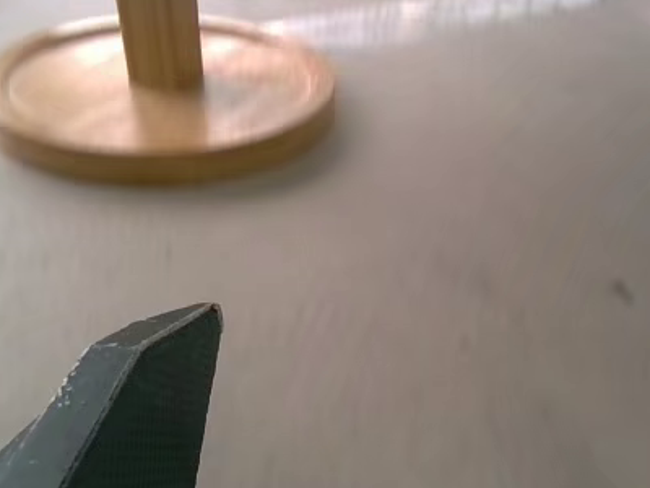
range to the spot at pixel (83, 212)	0.200 meters
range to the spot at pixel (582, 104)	0.288 meters
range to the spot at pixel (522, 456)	0.130 meters
